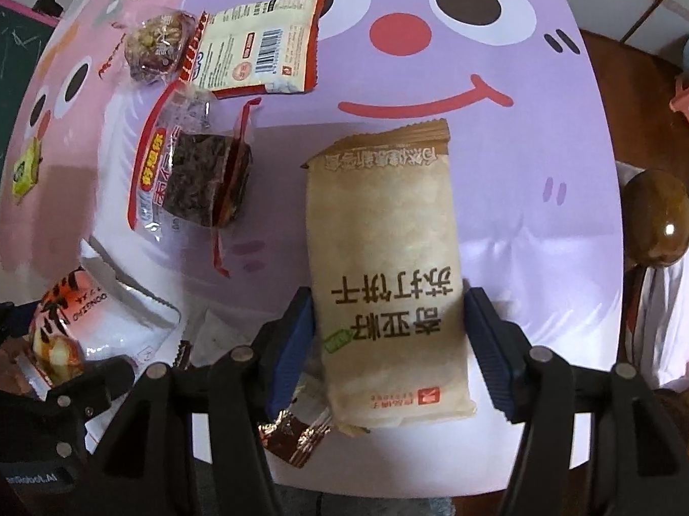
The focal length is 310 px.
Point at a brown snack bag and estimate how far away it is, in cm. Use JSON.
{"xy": [381, 223], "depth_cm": 11.4}
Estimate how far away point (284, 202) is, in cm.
13.2
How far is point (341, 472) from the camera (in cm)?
11.3
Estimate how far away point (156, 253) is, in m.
0.129
